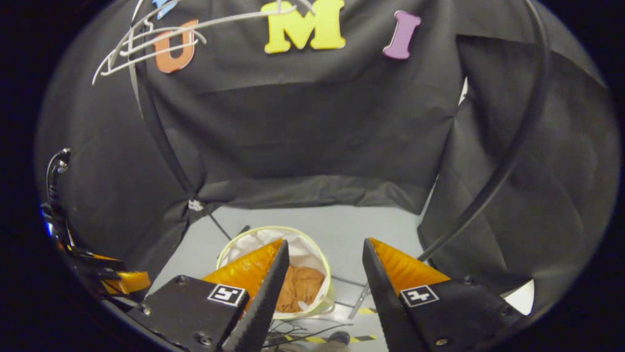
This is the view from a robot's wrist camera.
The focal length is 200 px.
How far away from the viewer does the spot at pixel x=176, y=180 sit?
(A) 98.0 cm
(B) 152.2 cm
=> (A) 98.0 cm
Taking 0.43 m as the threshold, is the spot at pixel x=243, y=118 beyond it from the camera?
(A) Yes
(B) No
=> (A) Yes
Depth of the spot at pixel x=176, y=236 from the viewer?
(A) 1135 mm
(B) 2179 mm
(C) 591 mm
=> (A) 1135 mm
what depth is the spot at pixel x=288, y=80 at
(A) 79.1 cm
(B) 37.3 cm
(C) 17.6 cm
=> (A) 79.1 cm
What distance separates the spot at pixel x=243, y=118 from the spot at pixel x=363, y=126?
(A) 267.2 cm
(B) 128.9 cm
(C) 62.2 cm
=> (C) 62.2 cm
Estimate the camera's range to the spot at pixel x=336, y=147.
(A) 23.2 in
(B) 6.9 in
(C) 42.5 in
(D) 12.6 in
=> (C) 42.5 in
